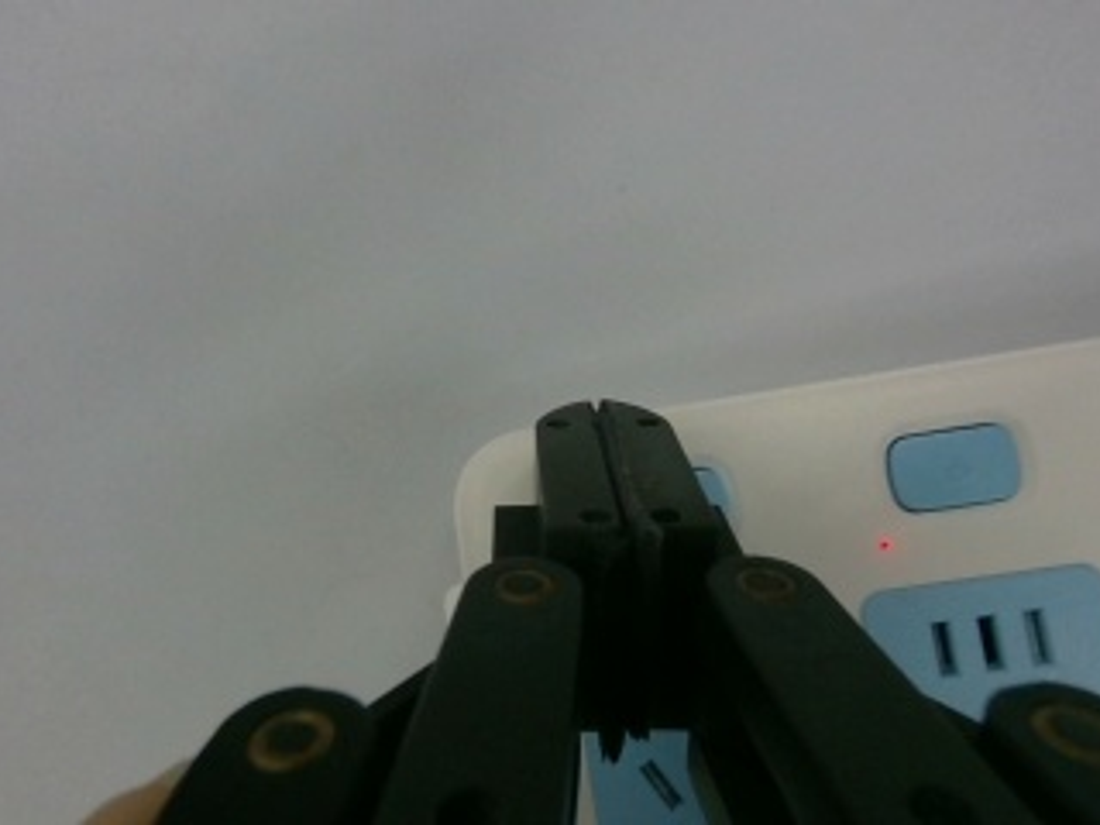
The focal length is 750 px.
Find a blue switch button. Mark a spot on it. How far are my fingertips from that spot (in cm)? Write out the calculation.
Where the fingertips would meet: at (600, 462), depth ≈ 11.4 cm
Blue switch button: at (953, 465), depth ≈ 10.8 cm
Forward = object depth - fingertip depth = 10.8 - 11.4 = -0.6 cm
Right of the fingertips ≈ 5.1 cm
Down from the fingertips ≈ 0.0 cm
Total distance = sqrt(forward^2 + right^2 + down^2) = sqrt((-0.6)^2 + 5.1^2 + 0.0^2) = 5.1 cm
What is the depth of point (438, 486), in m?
0.147
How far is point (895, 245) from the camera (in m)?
0.142
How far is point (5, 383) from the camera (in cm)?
15.8
